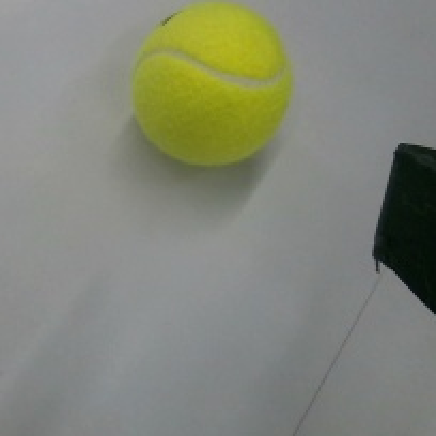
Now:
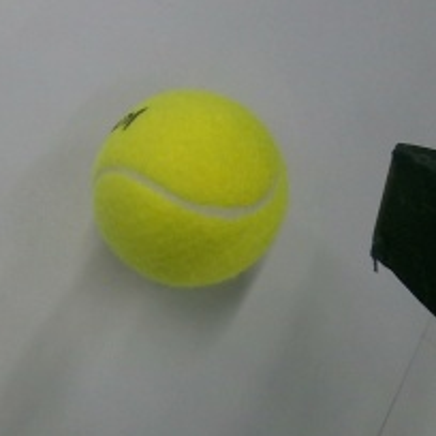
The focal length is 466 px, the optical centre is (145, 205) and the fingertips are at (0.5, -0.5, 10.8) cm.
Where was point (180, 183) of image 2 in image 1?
[209, 55]
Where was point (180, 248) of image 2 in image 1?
[206, 110]
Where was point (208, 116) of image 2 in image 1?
[231, 10]
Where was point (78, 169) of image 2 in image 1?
[112, 85]
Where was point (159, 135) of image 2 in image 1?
[193, 22]
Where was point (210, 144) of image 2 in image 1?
[233, 28]
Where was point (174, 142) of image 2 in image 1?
[205, 26]
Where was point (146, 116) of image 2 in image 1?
[181, 13]
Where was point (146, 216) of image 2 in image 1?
[179, 83]
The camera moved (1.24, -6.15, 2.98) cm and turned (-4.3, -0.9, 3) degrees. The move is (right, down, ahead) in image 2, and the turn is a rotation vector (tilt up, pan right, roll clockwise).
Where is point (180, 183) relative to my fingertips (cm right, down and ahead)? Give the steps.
Same point in image 1: (209, 55)
Lens distortion: small
With the camera's turn undone = (209, 55) rotated by (4.3, 0.9, -3) degrees = (209, 12)
Disparity in y = 12 − 183 = -171 px
Pixels from centre = 12 − 205 = -193 px
Depth = (focal length × move down − pixels from centre × move ahead) / disparity = (466 × (-6.15) − (-193) × 2.98) / (-171) = (-2865.9 − (-575.14)) / (-171) = -2290.76 / (-171) = 13.4 cm
Right of the camera = (x − centre x) × depth / focal length = (180 − 145) × 13.4 / 466 = 1.0 cm
Down from the camera = (y − centre y) × depth / focal length = (183 − 205) × 13.4 / 466 = -0.6 cm
From the fingertips = (right, down, depth) − fingertips = (1.0, -0.6, 13.4) − (0.5, -0.5, 10.8) = (0.5, -0.1, 2.6) cm
Between the fingers? no
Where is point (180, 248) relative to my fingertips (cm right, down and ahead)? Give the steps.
Same point in image 1: (206, 110)
Lens distortion: small
With the camera's turn undone = (206, 110) rotated by (4.3, 0.9, -3) degrees = (209, 69)
Disparity in y = 69 − 248 = -179 px
Pixels from centre = 69 − 205 = -136 px
Depth = (focal length × move down − pixels from centre × move ahead) / disparity = (466 × (-6.15) − (-136) × 2.98) / (-179) = (-2865.9 − (-405.28)) / (-179) = -2460.62 / (-179) = 13.7 cm
Right of the camera = (x − centre x) × depth / focal length = (180 − 145) × 13.7 / 466 = 1.0 cm
Down from the camera = (y − centre y) × depth / focal length = (248 − 205) × 13.7 / 466 = 1.3 cm
From the fingertips = (right, down, depth) − fingertips = (1.0, 1.3, 13.7) − (0.5, -0.5, 10.8) = (0.5, 1.8, 2.9) cm
Between the fingers? no
